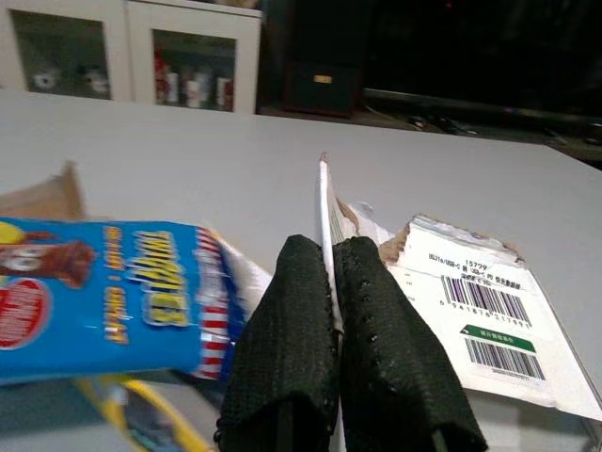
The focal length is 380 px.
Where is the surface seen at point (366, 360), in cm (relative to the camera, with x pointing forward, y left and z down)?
(6.1, -1.1, 2.2)

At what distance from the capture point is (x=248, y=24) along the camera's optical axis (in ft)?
3.32

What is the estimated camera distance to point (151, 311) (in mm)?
157

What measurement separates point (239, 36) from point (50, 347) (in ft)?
3.42

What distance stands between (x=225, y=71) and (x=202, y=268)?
1.00 metres

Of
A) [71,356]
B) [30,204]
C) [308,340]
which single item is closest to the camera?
[308,340]

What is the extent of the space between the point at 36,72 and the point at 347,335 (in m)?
1.28

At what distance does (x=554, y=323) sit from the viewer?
151mm

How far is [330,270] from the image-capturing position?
0.08 m

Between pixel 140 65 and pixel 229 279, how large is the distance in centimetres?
103.3

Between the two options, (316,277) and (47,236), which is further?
(47,236)

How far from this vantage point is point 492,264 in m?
0.17

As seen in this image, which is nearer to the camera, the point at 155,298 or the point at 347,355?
the point at 347,355

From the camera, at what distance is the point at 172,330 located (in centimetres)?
15.4

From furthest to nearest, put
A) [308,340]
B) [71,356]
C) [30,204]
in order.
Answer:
1. [30,204]
2. [71,356]
3. [308,340]

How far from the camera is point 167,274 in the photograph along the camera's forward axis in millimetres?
178

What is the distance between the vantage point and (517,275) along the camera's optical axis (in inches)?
6.59

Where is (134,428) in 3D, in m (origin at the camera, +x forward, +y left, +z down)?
(0.148, 0.063, 0.080)

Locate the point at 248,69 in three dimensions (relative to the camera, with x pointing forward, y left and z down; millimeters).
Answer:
(1066, 136, -428)

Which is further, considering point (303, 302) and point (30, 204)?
point (30, 204)

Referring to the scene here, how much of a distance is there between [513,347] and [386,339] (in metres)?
0.10

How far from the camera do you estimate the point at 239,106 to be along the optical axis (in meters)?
1.11

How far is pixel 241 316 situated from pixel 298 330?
0.12 meters
